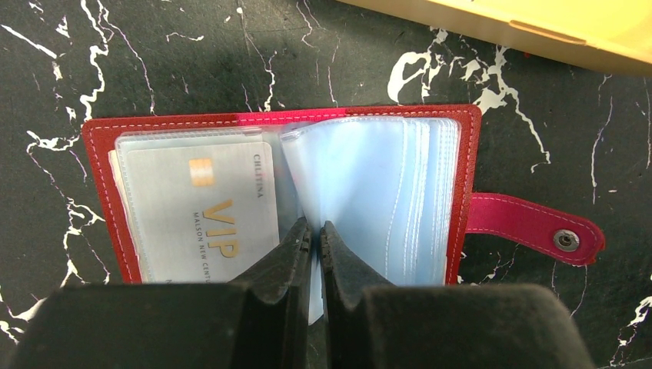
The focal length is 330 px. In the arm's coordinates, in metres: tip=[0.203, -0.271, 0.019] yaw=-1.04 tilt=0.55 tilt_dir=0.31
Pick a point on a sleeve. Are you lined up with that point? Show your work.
Sleeve: at (368, 192)
Going straight down, the gripper lands at: (313, 222)
Gap right in the image ≈ 0.024 m
Gap up in the image ≈ 0.016 m
Image right, in the arm's axes = (cos(yaw), sin(yaw)) = (cos(-1.04), sin(-1.04)) = (0.506, -0.862)
Image up, in the arm's axes = (-sin(yaw), cos(yaw)) = (0.862, 0.506)
Move = gap right × image right + gap up × image up = 0.024 × (0.506, -0.862) + 0.016 × (0.862, 0.506) = (0.026, -0.013) m
Target = tip + move = (0.203, -0.271) + (0.026, -0.013) = (0.229, -0.284) m
Distance to move = √(0.026² + (-0.013)²) = 0.029 m
Lined up (within 0.02 m)? 0.029 ≥ 0.02, so no
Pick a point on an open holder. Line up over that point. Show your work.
Open holder: at (470, 154)
Going straight down, the gripper lands at: (313, 222)
Gap right in the image ≈ 0.069 m
Gap up in the image ≈ 0.031 m
Image right, in the arm's axes = (cos(yaw), sin(yaw)) = (cos(-1.04), sin(-1.04)) = (0.506, -0.862)
Image up, in the arm's axes = (-sin(yaw), cos(yaw)) = (0.862, 0.506)
Move = gap right × image right + gap up × image up = 0.069 × (0.506, -0.862) + 0.031 × (0.862, 0.506) = (0.062, -0.044) m
Target = tip + move = (0.203, -0.271) + (0.062, -0.044) = (0.265, -0.315) m
Distance to move = √(0.062² + (-0.044)²) = 0.076 m
Lined up already (within 0.02 m)? 0.076 ≥ 0.02, so no
